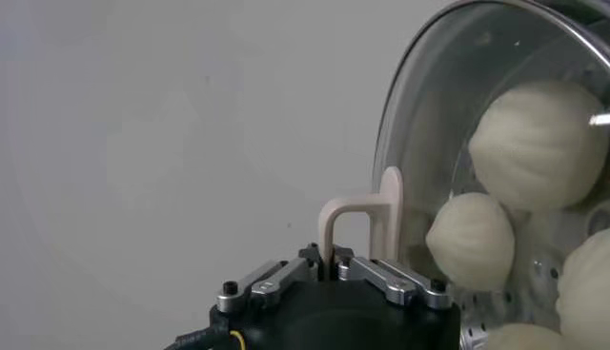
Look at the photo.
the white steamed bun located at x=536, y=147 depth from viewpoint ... 16.9 cm
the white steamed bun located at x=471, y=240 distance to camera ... 22.9 cm
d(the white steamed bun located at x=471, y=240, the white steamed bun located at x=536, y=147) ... 8.7 cm
